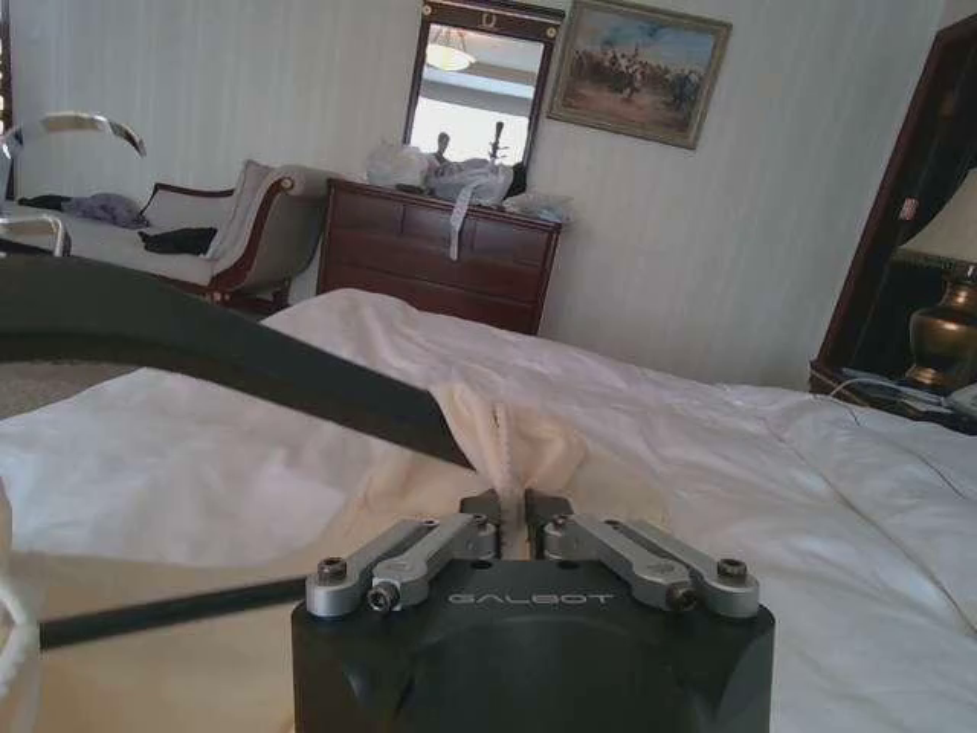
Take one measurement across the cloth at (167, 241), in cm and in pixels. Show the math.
Real size ~ 30.0 cm
Opposite edges: (144, 241), (209, 241)
Size in the image = 209 - 144 = 65 px
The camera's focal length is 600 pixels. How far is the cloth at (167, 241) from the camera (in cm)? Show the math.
Distance from the camera = focal length * real size / size in the image = 600 * 30.0 / 65 = 276.9 cm
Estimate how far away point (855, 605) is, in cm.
59.1
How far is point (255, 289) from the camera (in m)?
3.08
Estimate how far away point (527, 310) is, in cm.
299.2
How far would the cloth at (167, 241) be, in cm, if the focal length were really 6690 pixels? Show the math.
Distance from the camera = focal length * real size / size in the image = 6690 * 30.0 / 65 = 3087.7 cm
